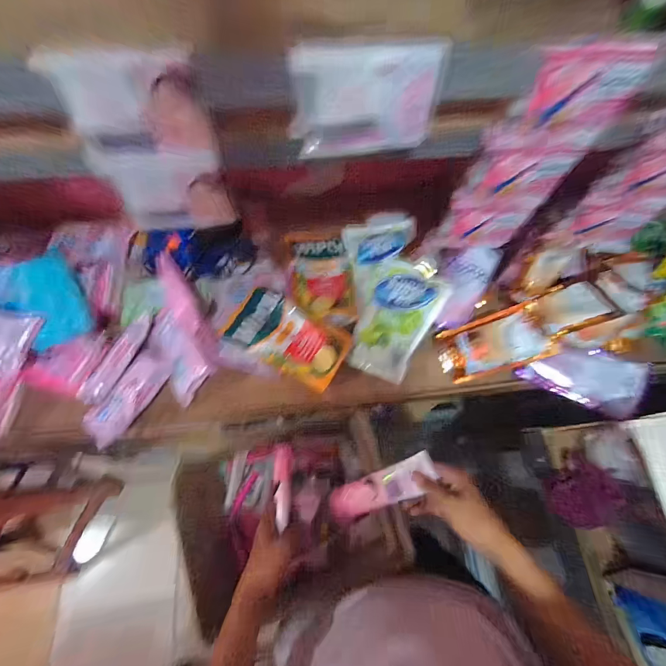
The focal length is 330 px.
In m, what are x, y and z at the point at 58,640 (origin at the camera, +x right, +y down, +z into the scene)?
(-0.987, 1.105, 1.192)

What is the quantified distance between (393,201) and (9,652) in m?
1.872

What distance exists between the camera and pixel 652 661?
45.6 cm

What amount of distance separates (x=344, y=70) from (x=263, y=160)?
0.510 meters

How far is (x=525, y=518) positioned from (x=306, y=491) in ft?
1.507

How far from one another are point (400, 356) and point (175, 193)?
433 mm

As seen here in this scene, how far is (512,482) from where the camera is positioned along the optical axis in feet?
2.262

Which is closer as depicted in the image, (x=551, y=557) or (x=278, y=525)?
(x=278, y=525)

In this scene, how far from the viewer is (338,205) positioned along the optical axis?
790 millimetres

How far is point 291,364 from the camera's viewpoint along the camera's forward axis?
62.5 centimetres

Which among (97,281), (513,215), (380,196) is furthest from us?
(380,196)

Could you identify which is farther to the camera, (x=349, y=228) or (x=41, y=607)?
(x=41, y=607)

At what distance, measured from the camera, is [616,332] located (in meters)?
0.636

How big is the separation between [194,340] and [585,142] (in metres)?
0.597

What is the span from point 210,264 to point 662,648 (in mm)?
942

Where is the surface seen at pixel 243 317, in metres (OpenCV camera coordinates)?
(-0.175, -0.030, 0.645)

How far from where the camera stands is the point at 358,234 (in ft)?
2.366

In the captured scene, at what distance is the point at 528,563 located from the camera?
0.379 m

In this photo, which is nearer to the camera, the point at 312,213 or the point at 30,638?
the point at 312,213

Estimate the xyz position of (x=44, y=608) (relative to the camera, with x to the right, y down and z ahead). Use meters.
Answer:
(-1.012, 0.967, 1.165)

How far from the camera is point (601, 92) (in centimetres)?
28.4

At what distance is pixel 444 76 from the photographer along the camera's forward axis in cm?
26.6

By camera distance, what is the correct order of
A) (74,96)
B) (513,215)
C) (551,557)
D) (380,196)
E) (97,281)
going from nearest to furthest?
(74,96)
(513,215)
(551,557)
(97,281)
(380,196)
